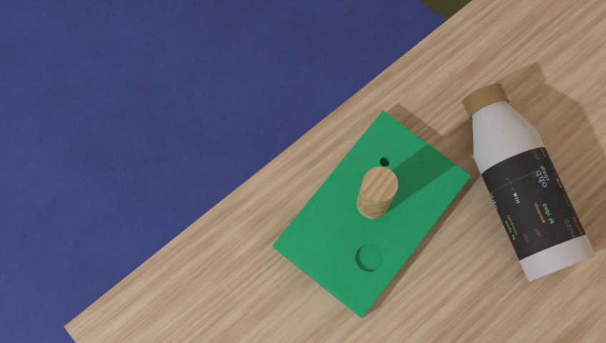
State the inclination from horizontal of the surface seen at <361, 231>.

Approximately 0°.

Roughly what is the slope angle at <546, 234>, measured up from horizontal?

Approximately 20°.

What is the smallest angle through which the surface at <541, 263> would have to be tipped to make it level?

Approximately 47°.

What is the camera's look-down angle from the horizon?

Approximately 75°.

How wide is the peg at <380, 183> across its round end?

Approximately 1 inch.

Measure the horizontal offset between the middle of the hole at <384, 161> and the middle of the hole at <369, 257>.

Approximately 3 inches.

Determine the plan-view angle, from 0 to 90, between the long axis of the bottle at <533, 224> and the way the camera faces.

Approximately 20°.

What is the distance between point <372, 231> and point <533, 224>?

Approximately 4 inches.

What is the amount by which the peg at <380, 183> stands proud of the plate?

Approximately 2 inches.

